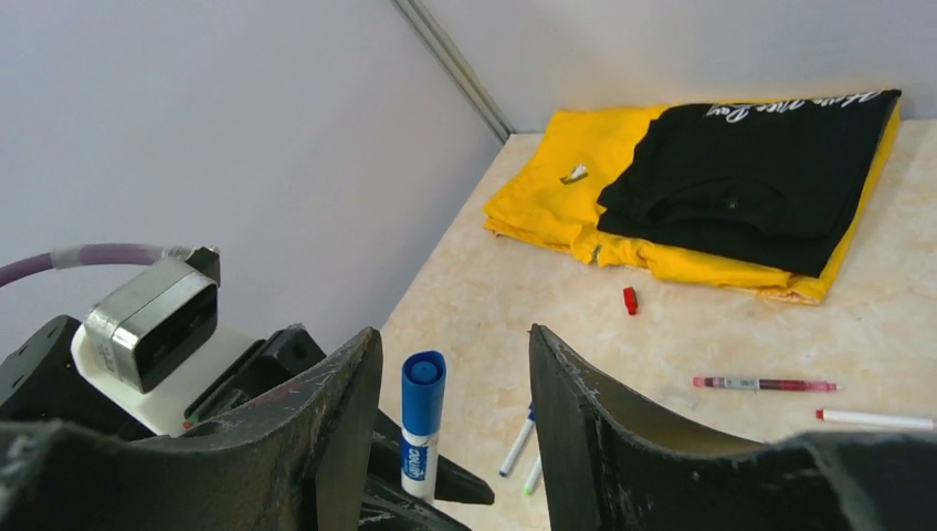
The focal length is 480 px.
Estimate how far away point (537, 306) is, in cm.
66.5
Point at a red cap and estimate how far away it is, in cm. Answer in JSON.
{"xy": [629, 293], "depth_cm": 57.2}
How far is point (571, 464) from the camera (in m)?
0.092
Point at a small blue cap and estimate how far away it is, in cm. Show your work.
Pixel: (424, 365)
Endpoints: (402, 393), (443, 393)
Apparent size = 443 - 402 = 41 px
Physical size: about 1.4 cm
Depth = focal length * physical size / apparent size = 480 * 1.4 / 41 = 16.4 cm
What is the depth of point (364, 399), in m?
0.118
